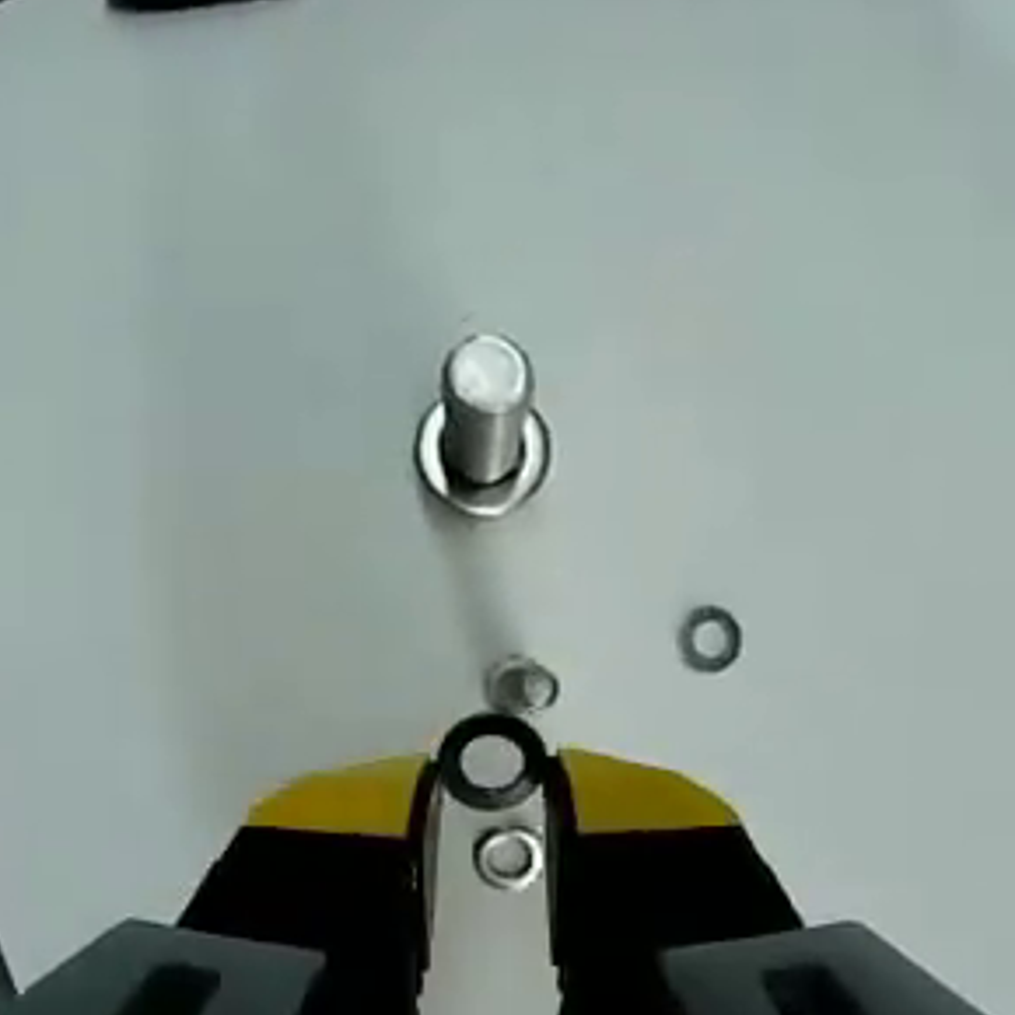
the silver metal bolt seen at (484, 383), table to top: 68 millimetres.
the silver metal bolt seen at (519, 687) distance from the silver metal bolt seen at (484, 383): 91 millimetres.
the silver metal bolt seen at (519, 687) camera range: 193 millimetres.
